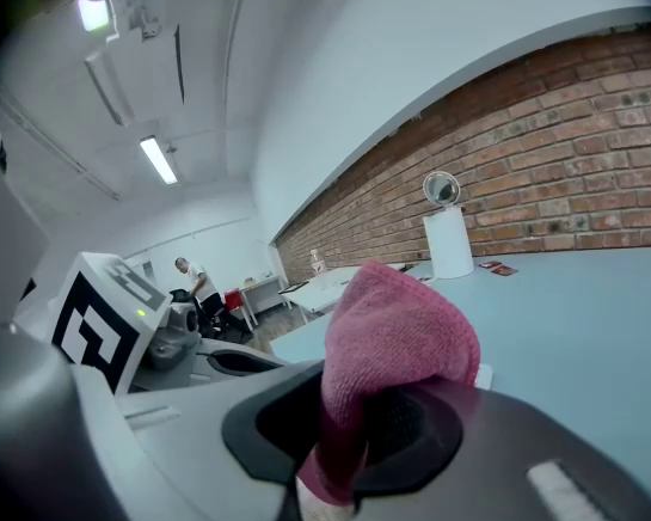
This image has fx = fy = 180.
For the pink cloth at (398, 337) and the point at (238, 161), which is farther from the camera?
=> point at (238, 161)
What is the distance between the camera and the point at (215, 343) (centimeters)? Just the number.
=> 14.6
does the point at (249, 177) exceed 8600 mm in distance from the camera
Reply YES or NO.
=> NO
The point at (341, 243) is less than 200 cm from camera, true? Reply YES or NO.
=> YES
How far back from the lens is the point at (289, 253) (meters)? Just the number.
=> 2.909
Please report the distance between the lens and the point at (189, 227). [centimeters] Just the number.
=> 306.9
